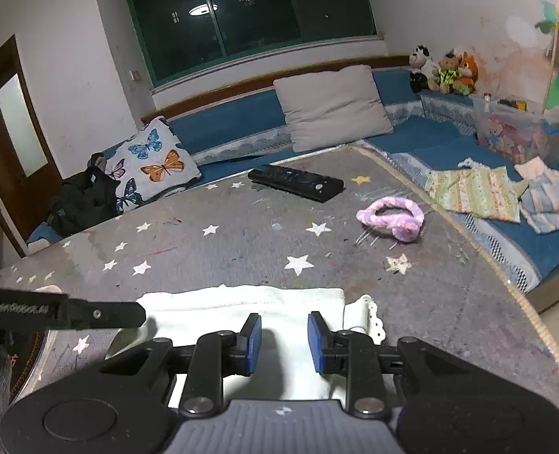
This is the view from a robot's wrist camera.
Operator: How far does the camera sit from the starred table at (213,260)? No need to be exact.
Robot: around 0.3 m
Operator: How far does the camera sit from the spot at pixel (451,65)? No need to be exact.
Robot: around 1.3 m
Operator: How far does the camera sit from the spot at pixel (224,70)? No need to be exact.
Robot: around 2.1 m
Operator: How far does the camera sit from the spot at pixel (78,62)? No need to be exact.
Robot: around 1.4 m
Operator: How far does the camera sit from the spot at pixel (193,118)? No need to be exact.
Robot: around 1.7 m
